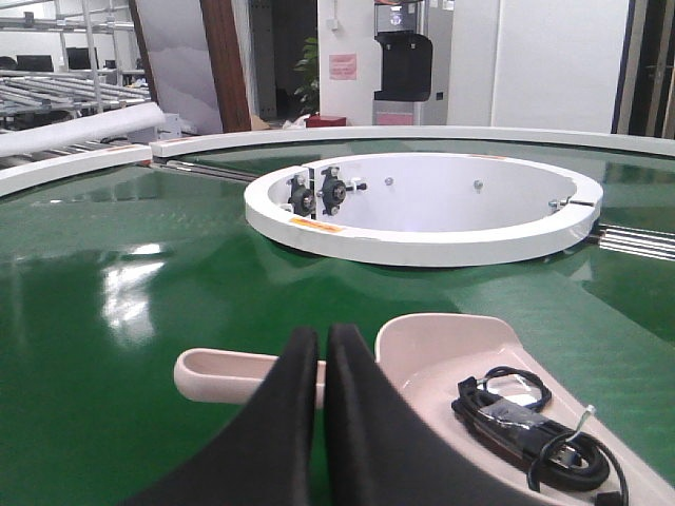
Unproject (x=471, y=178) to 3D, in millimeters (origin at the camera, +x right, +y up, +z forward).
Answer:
(330, 115, 1149)

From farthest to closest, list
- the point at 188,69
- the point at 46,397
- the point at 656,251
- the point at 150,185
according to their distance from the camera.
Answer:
the point at 188,69, the point at 150,185, the point at 656,251, the point at 46,397

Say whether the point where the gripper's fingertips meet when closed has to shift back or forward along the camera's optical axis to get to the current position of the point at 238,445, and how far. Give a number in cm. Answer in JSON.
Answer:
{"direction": "back", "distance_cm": 4.7}

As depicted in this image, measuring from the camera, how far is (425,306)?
54.7cm

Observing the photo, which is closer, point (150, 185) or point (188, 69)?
point (150, 185)

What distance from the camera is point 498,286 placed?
588 mm

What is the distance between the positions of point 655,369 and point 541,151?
1.106 metres

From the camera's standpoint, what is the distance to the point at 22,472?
334 millimetres

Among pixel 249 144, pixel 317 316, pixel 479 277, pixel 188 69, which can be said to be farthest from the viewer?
pixel 188 69

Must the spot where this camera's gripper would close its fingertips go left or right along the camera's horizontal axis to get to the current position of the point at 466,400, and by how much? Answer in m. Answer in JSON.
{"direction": "right", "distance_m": 0.099}

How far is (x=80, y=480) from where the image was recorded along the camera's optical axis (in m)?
0.328

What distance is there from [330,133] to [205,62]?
1.956 feet

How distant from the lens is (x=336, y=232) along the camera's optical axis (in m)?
0.662

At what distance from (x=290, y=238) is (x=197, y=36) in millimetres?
1467

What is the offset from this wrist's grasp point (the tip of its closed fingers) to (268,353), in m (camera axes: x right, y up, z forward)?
(-0.048, -0.079, 0.345)

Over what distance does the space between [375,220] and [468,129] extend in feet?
2.228

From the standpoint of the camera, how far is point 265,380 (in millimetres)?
91

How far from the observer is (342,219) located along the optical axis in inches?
45.25

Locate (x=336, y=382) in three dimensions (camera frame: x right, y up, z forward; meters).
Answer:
(0.003, -0.029, 0.099)

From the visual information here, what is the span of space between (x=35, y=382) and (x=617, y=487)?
0.423m

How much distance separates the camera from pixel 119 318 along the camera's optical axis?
528 millimetres

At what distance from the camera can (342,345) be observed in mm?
109

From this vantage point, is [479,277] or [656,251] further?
[656,251]

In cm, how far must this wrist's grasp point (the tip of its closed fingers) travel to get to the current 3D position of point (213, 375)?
17.6

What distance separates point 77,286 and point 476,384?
1.483 feet

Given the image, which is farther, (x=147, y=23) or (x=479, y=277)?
(x=147, y=23)

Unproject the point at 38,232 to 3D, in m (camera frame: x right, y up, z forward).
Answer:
(-0.426, -0.002, 0.794)
